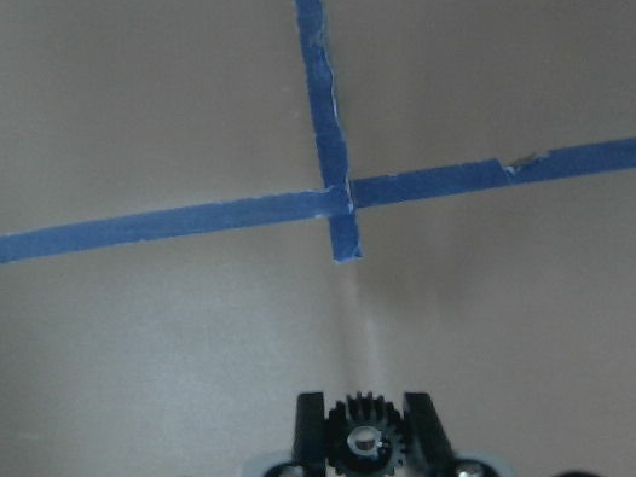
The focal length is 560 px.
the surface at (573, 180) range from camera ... 7.3 inches
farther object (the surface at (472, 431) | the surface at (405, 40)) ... the surface at (472, 431)
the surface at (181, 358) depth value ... 8.1 inches
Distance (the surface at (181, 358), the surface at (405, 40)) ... 5.3 inches
